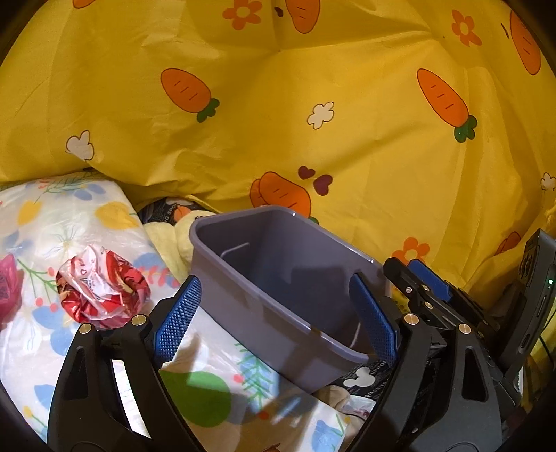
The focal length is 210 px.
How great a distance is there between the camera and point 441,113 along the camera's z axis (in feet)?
0.910

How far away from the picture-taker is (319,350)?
0.485 feet

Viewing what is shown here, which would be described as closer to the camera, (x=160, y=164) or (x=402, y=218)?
(x=402, y=218)

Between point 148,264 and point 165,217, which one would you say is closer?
point 148,264

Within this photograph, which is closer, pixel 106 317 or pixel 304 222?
pixel 106 317

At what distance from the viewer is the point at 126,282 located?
0.141m

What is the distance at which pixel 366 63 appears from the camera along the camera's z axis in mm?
322

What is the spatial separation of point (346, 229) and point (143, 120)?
1.653 ft

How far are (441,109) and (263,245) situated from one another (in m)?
0.451

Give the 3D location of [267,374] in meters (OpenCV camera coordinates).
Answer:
(-0.008, 0.156, 0.175)

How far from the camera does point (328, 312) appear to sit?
371 millimetres

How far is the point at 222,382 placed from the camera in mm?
153

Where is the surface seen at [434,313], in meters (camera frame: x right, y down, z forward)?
(0.093, 0.054, 0.089)

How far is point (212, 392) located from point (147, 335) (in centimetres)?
13.5

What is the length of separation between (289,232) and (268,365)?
0.797ft

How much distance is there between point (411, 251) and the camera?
380 mm

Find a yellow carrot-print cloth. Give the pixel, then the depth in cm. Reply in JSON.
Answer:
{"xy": [312, 121], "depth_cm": 41.3}

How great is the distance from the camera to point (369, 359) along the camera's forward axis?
13.0 centimetres

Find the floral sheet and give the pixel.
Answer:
[52,216]
